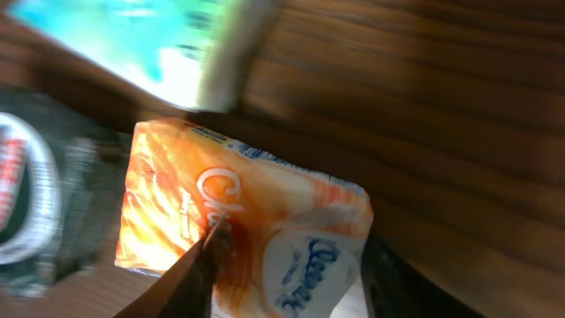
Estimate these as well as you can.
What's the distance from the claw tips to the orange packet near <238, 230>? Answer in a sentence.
From the end effector fingertips to the orange packet near <238, 230> it is 0.020m.
